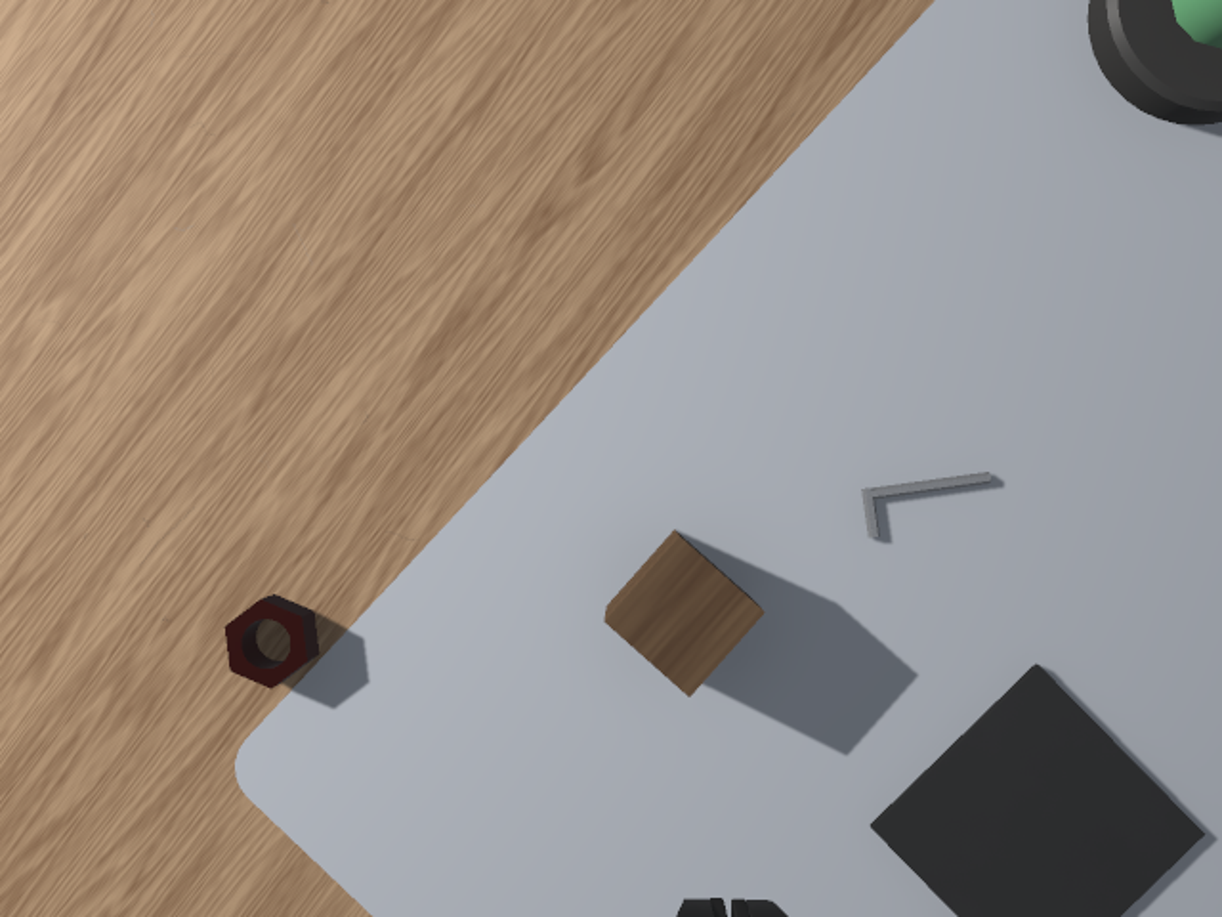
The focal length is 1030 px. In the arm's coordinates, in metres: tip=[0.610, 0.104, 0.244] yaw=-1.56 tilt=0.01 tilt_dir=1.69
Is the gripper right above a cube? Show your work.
Cube: pixel (682, 614)
Going straight down, the gripper lands at: (661, 616)
Gap right in the image ≈ 0.009 m
Gap up in the image ≈ 0.001 m
Image right, in the arm's axes = (cos(yaw), sin(yaw)) = (cos(-1.56), sin(-1.56)) = (0.011, -1.000)
Image up, in the arm's axes = (-sin(yaw), cos(yaw)) = (1.000, 0.011)
Move = gap right * image right + gap up * image up = 0.009 * (0.011, -1.000) + 0.001 * (1.000, 0.011) = (0.001, -0.009) m
Goal = tip + move = (0.610, 0.104) + (0.001, -0.009) = (0.611, 0.095) m
Length of the move = sqrt(0.001^2 + (-0.009)^2) = 0.009 m
Lined up (within 0.02 m)? 0.009 < 0.02, so yes
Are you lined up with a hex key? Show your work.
Hex key: pixel (913, 490)
Going straight down, the gripper lands at: (661, 616)
Gap right in the image ≈ 0.106 m
Gap up in the image ≈ 0.049 m
Image right, in the arm's axes = (cos(yaw), sin(yaw)) = (cos(-1.56), sin(-1.56)) = (0.011, -1.000)
Image up, in the arm's axes = (-sin(yaw), cos(yaw)) = (1.000, 0.011)
Move = gap right * image right + gap up * image up = 0.106 * (0.011, -1.000) + 0.049 * (1.000, 0.011) = (0.050, -0.105) m
Goal = tip + move = (0.610, 0.104) + (0.050, -0.105) = (0.660, -0.001) m
Length of the move = sqrt(0.050^2 + (-0.105)^2) = 0.116 m
Lined up (within 0.02 m)? 0.116 >= 0.02, so no
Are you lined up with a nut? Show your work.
Nut: pixel (249, 650)
Going straight down, the gripper lands at: (661, 616)
Gap right in the image ≈ -0.169 m
Gap up in the image ≈ -0.023 m
Image right, in the arm's axes = (cos(yaw), sin(yaw)) = (cos(-1.56), sin(-1.56)) = (0.011, -1.000)
Image up, in the arm's axes = (-sin(yaw), cos(yaw)) = (1.000, 0.011)
Move = gap right * image right + gap up * image up = -0.169 * (0.011, -1.000) + (-0.023) * (1.000, 0.011) = (-0.025, 0.169) m
Goal = tip + move = (0.610, 0.104) + (-0.025, 0.169) = (0.585, 0.273) m
Length of the move = sqrt((-0.025)^2 + 0.169^2) = 0.171 m
Lined up (within 0.02 m)? 0.171 >= 0.02, so no
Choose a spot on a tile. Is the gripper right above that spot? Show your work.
Tile: pixel (1035, 814)
Going straight down, the gripper lands at: (661, 616)
Gap right in the image ≈ 0.158 m
Gap up in the image ≈ -0.084 m
Image right, in the arm's axes = (cos(yaw), sin(yaw)) = (cos(-1.56), sin(-1.56)) = (0.011, -1.000)
Image up, in the arm's axes = (-sin(yaw), cos(yaw)) = (1.000, 0.011)
Move = gap right * image right + gap up * image up = 0.158 * (0.011, -1.000) + (-0.084) * (1.000, 0.011) = (-0.082, -0.159) m
Goal = tip + move = (0.610, 0.104) + (-0.082, -0.159) = (0.528, -0.055) m
Length of the move = sqrt((-0.082)^2 + (-0.159)^2) = 0.179 m
Lined up (within 0.02 m)? 0.179 >= 0.02, so no
